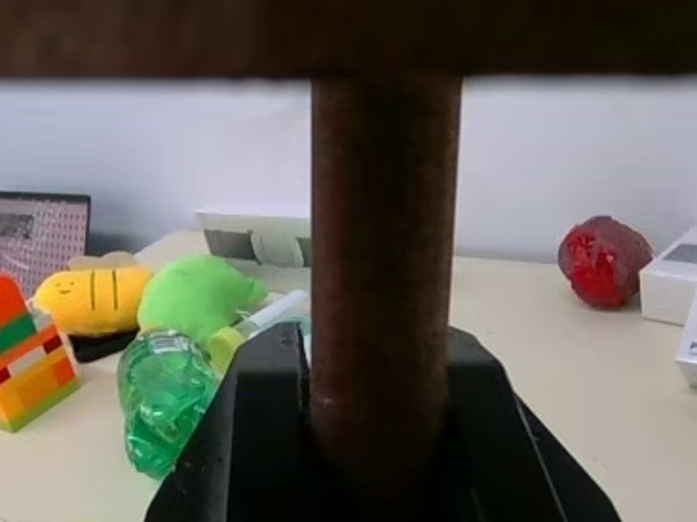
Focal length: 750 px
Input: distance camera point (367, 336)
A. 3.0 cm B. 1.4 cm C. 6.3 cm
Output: C
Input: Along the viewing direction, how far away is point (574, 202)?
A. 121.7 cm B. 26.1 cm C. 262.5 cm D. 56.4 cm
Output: D
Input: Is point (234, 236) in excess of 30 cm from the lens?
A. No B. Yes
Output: B
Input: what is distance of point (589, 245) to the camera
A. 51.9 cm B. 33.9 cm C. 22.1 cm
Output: A
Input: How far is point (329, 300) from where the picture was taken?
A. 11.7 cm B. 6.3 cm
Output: B
